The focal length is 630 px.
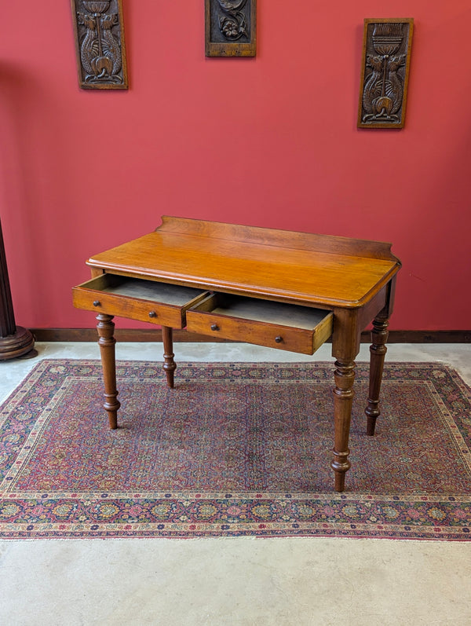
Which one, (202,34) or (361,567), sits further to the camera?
(202,34)

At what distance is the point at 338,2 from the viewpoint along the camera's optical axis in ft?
10.5

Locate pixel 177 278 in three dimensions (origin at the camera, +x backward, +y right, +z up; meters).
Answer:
(-2.40, -0.22, 0.13)

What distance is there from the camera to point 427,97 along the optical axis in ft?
11.0

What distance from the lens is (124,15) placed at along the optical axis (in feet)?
10.8

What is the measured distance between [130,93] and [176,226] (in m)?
0.94

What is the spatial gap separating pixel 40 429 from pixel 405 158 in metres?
2.36

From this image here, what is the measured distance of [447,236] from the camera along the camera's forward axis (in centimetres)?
359

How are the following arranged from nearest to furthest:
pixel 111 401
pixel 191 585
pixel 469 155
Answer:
pixel 191 585
pixel 111 401
pixel 469 155

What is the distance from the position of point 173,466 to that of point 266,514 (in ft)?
1.58

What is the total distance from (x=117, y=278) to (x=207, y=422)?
787 millimetres

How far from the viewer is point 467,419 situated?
9.64ft

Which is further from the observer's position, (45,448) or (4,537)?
(45,448)

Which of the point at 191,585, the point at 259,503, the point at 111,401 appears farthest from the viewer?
the point at 111,401

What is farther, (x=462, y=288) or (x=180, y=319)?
(x=462, y=288)

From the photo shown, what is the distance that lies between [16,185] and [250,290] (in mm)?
1975

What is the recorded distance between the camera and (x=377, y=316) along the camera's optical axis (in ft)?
8.46

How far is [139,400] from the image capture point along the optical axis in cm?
313

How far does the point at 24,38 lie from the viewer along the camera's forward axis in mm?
3346

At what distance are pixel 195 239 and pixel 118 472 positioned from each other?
1079 mm

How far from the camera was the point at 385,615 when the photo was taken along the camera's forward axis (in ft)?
6.19

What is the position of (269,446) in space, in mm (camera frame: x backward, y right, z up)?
(-2736, 149, -581)

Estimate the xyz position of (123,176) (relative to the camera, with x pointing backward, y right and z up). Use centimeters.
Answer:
(-356, -63, 77)
